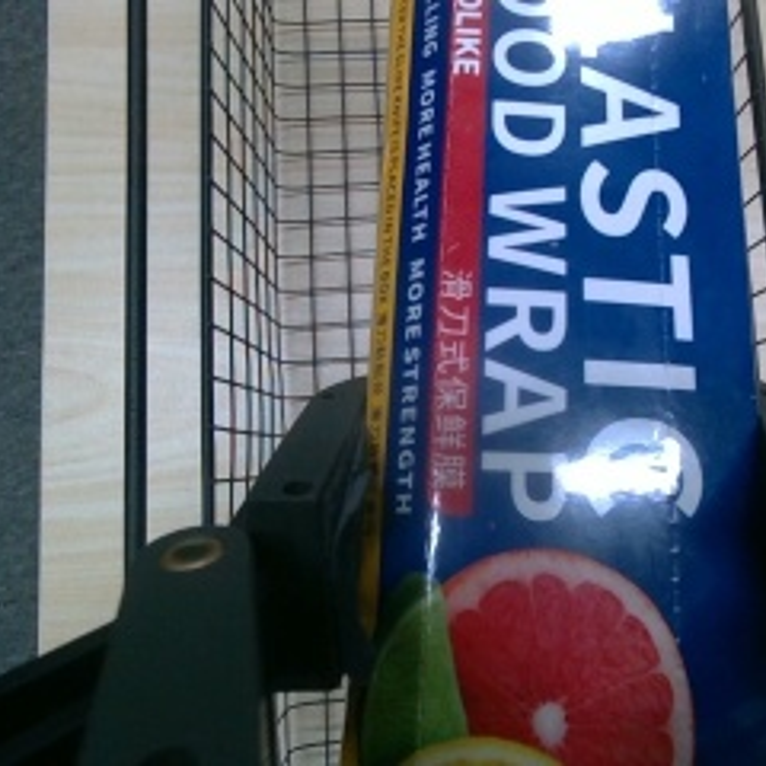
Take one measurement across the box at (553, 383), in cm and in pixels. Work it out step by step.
Real size: about 4.7 cm
Edge pixels: (371, 383), (754, 383)
Size in the image = 754 - 371 = 383 px
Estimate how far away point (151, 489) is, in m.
0.24
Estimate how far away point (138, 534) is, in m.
0.12
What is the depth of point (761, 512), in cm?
8.2
